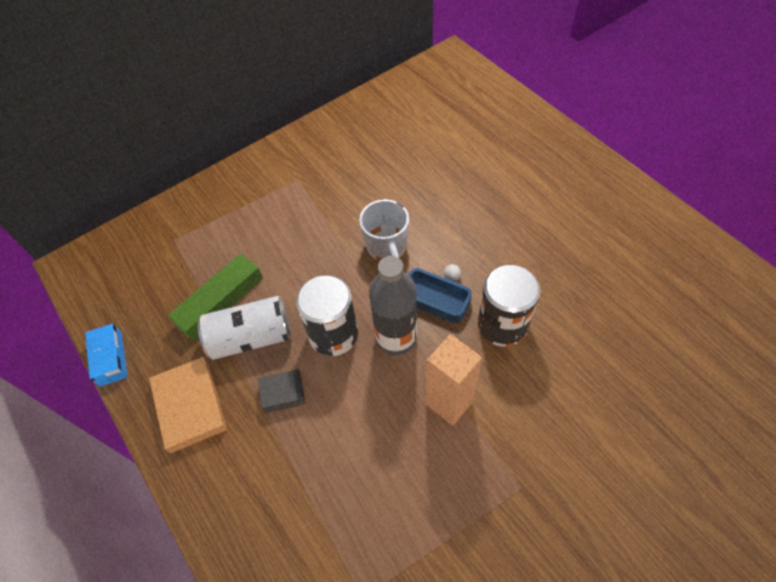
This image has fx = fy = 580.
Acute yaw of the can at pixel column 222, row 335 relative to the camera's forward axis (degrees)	79
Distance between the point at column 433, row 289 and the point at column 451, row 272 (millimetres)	38
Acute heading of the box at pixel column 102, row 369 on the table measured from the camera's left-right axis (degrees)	70
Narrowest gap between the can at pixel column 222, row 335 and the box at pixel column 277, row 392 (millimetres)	46
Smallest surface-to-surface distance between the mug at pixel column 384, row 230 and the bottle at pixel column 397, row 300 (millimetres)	59
